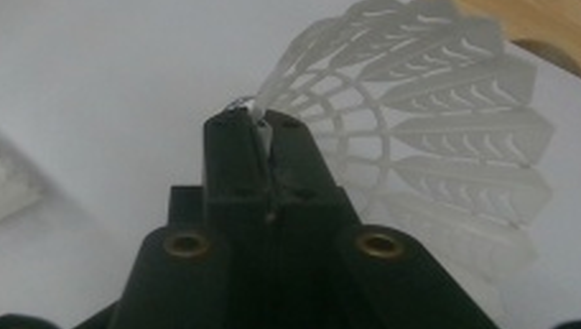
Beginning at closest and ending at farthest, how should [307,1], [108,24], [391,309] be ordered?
[391,309], [108,24], [307,1]

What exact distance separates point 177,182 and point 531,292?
0.156m

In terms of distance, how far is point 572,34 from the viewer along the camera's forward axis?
36.3cm

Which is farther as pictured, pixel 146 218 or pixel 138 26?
pixel 138 26

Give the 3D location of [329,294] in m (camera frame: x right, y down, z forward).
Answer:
(0.005, 0.018, 0.081)

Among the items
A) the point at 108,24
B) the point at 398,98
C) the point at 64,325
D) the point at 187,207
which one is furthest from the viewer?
the point at 108,24

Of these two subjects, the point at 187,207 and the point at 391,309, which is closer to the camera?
the point at 391,309

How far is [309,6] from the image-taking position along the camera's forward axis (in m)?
0.317

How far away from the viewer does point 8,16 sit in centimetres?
28.4

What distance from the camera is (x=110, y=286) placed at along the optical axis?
223 mm

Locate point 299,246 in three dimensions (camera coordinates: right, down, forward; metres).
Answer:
(0.001, 0.012, 0.083)

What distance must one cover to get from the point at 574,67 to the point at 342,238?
31.9 cm

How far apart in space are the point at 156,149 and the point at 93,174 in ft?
0.105

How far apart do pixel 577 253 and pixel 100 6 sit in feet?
0.861

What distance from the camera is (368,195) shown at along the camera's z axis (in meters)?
0.174

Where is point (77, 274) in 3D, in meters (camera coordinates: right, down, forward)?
(-0.088, 0.046, 0.223)

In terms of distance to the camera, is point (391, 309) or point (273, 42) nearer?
point (391, 309)

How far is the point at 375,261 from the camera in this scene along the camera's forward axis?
7.3 centimetres

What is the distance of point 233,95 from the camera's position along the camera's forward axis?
27.9 centimetres

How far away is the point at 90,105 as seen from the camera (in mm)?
263

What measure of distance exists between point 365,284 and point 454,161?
0.110 metres

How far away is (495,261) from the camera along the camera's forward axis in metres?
0.166

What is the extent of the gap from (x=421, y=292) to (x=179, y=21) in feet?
0.852
